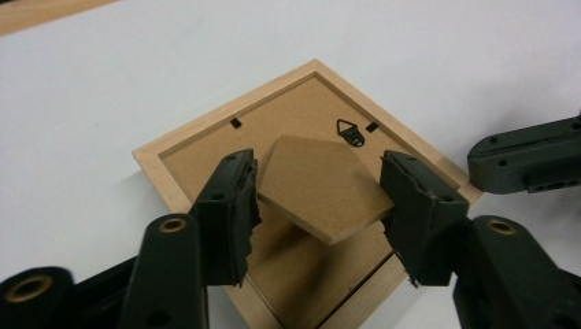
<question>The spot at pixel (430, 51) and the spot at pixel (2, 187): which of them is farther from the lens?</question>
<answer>The spot at pixel (430, 51)</answer>
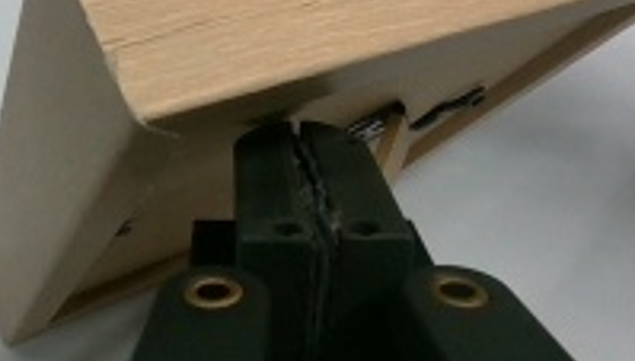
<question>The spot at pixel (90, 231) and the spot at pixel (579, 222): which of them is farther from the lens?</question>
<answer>The spot at pixel (579, 222)</answer>
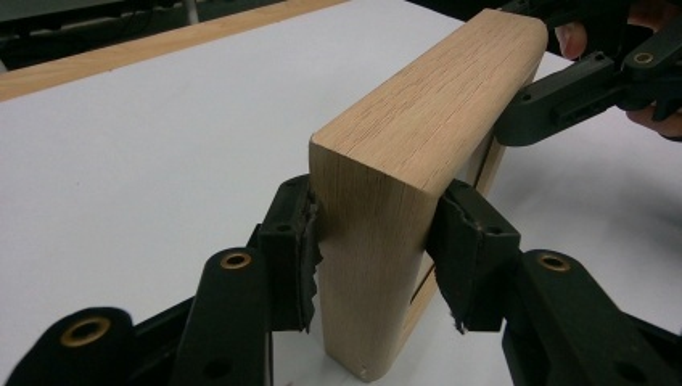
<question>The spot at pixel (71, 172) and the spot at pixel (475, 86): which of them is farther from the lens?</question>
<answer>The spot at pixel (71, 172)</answer>
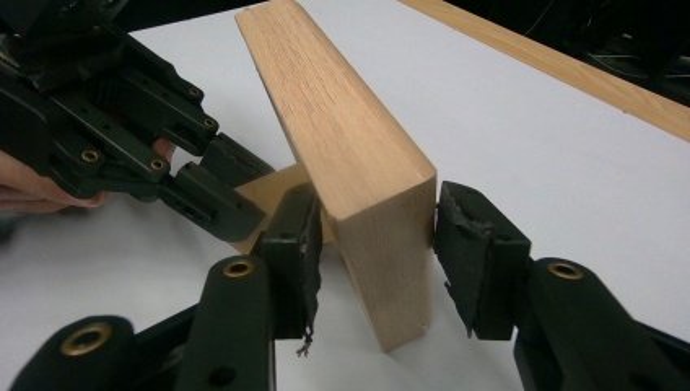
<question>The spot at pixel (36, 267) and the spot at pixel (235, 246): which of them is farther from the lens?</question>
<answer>The spot at pixel (36, 267)</answer>
